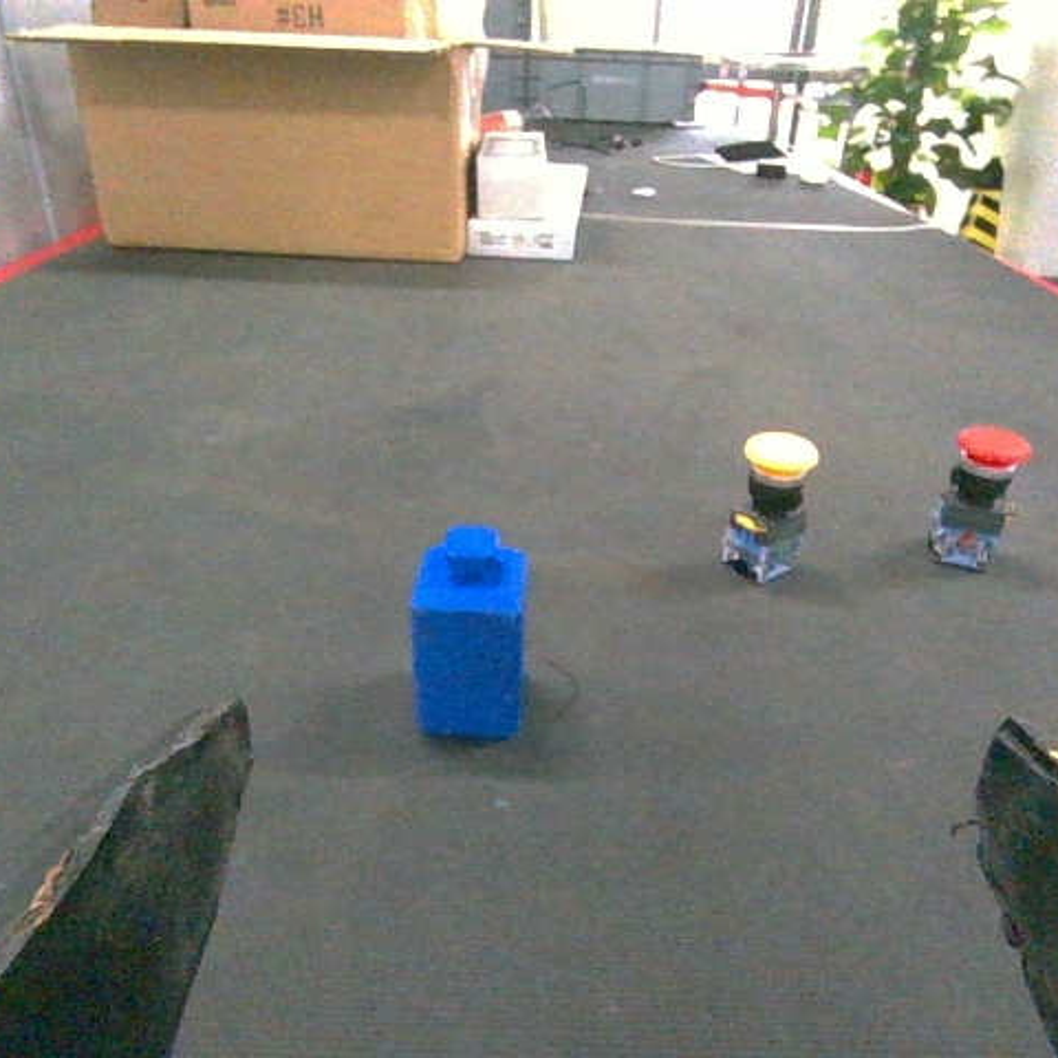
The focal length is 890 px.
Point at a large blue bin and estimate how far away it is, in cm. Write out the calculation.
Location: (470, 583)
Edge pixels: (469, 525), (469, 737)
Size in pixels = 737 - 525 = 212 px
True size: about 9.6 cm
Distance = focal length * true size / size in pixels = 890 * 9.6 / 212 = 40.3 cm
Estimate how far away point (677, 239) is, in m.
1.340
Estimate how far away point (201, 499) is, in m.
0.589
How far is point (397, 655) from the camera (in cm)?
44.7
